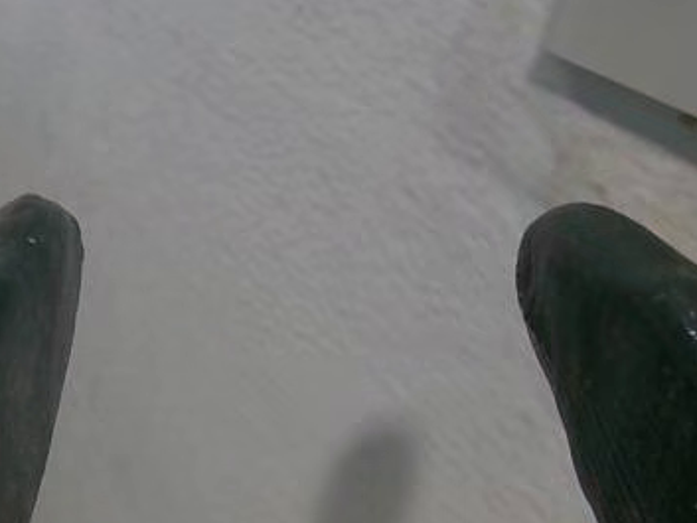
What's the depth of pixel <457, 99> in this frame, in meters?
About 0.149 m
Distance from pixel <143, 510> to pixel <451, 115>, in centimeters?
About 22.6 cm
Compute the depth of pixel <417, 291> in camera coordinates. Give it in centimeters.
About 16.8 cm
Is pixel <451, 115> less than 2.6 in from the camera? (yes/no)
No
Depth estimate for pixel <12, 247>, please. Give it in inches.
About 3.1 in
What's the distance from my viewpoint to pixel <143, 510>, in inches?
About 12.3 in
